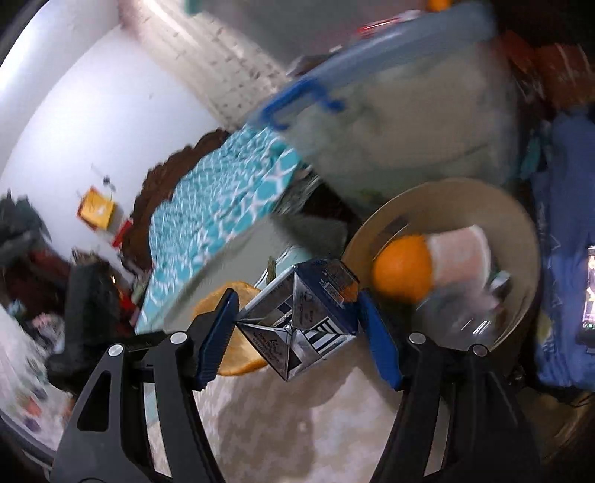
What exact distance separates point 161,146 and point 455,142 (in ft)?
8.297

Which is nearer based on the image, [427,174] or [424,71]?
[424,71]

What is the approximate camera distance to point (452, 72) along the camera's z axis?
0.398ft

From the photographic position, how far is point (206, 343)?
0.072m

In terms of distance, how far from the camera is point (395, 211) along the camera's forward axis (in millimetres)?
275

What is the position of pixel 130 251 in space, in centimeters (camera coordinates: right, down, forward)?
(-177.0, 13.0, 197.4)

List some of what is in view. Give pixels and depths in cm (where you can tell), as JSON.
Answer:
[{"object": "flattened drink carton", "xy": [309, 320], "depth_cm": 9.8}, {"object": "round bin", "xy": [521, 238]}]

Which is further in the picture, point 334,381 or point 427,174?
point 427,174

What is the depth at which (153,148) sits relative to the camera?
1.918 metres

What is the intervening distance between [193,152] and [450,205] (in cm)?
240.9

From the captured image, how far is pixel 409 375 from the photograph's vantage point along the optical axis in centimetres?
5.7

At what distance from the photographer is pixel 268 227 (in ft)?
1.444

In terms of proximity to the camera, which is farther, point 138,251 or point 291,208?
point 138,251

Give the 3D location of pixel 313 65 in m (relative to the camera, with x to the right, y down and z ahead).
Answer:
(0.019, -0.200, 0.210)

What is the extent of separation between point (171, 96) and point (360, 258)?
8.631ft

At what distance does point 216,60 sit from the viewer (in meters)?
1.205

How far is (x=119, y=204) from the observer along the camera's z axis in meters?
1.857

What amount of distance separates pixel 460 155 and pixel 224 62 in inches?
64.92
